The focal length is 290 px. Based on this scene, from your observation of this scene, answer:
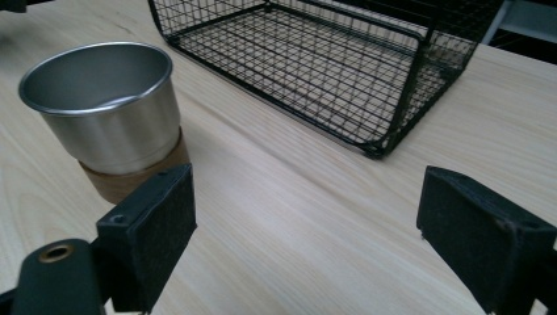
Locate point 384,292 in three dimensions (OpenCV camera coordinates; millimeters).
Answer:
(61, 78, 164)

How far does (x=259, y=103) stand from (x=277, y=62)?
0.09m

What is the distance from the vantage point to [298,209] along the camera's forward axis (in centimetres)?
20.2

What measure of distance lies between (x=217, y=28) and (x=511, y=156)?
1.263 feet

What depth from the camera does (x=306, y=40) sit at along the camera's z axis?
39.7cm

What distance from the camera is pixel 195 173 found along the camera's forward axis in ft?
0.73

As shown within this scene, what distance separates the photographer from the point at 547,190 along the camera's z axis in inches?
8.78

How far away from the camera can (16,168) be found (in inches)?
8.59

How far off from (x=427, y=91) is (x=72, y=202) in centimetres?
33.6

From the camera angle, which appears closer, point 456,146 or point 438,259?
point 438,259

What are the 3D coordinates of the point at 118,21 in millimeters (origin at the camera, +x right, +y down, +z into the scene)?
(-237, -203, 423)

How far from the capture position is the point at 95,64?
19.2 centimetres

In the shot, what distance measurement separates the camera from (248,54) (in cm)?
36.0

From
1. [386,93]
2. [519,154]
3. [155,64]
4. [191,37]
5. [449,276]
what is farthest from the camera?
[191,37]

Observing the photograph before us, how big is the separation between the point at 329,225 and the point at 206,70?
9.22 inches

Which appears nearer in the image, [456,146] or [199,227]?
[199,227]

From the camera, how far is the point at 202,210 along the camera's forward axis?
19.8 cm

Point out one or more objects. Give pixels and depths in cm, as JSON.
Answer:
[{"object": "cup", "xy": [104, 112], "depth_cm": 14.0}]
